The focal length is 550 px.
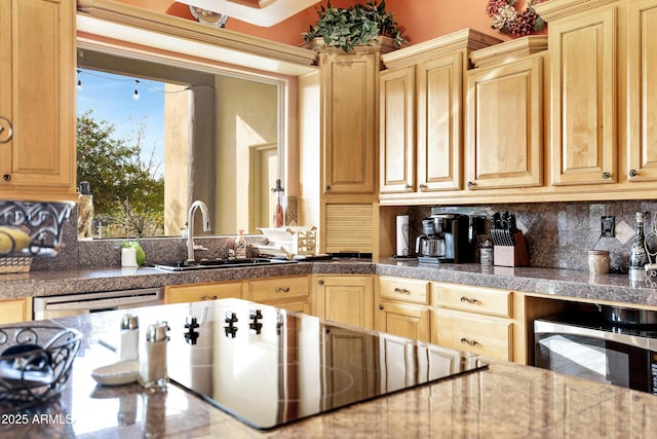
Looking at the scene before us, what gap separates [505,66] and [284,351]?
2.65m

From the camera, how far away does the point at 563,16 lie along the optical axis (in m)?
3.04

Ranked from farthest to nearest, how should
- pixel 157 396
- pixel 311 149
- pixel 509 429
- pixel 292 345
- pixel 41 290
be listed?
pixel 311 149, pixel 41 290, pixel 292 345, pixel 157 396, pixel 509 429

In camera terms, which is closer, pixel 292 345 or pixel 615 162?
pixel 292 345

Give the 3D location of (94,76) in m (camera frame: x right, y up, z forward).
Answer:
(-1.54, 0.94, 3.61)

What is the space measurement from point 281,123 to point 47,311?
2.45 m

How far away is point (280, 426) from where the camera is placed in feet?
2.82

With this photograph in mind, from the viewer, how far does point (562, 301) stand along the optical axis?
3010 mm

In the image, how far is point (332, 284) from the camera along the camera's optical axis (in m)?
3.70

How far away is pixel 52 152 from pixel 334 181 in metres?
1.93

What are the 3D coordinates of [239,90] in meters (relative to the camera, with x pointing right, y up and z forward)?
(-0.70, 1.01, 4.33)

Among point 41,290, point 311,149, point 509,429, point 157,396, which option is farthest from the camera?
point 311,149

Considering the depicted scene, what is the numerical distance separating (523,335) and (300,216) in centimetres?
208

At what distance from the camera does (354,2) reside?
489cm

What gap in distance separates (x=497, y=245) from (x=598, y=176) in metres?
0.84

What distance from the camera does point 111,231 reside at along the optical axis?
3.63m

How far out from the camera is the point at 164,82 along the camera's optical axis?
3947mm

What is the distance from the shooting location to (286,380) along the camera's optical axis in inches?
42.3

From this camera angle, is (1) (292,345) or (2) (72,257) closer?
(1) (292,345)

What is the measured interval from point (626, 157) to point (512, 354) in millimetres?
1160

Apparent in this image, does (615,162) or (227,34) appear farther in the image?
(227,34)

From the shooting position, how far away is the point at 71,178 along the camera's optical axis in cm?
298

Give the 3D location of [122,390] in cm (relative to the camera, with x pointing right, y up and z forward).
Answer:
(-39, -32, 104)
